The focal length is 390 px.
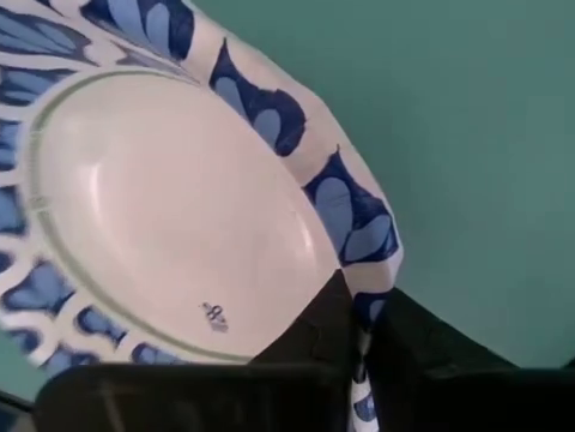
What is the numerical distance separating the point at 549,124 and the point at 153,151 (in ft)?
0.55

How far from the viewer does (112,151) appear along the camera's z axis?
170 millimetres

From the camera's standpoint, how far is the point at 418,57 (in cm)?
14.8

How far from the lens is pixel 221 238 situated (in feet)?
0.58

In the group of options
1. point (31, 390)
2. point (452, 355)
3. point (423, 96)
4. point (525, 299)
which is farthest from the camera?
point (31, 390)

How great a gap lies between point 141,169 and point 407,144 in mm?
116

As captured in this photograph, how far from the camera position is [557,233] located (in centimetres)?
17.3

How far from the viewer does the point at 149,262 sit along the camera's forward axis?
0.18m

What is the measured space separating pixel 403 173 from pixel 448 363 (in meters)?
0.13

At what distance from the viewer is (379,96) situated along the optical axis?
0.515 ft

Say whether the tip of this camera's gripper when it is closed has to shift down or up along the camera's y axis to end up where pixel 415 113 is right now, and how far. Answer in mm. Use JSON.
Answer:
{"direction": "up", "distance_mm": 62}

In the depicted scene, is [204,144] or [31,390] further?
[31,390]

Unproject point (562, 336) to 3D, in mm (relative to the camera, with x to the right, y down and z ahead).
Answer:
(151, 66, 198)

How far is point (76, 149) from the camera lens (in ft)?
0.56

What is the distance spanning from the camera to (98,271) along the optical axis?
0.18m

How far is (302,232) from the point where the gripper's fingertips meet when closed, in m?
0.06

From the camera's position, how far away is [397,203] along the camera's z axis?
17.7 cm

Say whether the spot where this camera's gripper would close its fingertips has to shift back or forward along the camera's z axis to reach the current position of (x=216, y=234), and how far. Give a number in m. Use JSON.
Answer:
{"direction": "forward", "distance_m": 0.068}

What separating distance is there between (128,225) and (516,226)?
0.594ft

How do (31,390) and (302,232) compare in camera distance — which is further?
(31,390)

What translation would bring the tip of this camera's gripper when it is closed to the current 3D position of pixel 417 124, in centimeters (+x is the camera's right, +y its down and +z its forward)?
(3.6, -5.8, 5.2)

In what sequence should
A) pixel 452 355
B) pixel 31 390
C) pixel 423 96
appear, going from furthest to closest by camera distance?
pixel 31 390
pixel 423 96
pixel 452 355

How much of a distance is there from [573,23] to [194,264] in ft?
0.60

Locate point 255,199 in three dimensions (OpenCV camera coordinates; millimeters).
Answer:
(-13, -7, 166)

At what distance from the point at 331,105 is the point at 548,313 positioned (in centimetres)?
15.9

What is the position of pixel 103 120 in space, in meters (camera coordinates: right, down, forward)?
(-0.076, -0.039, 0.165)
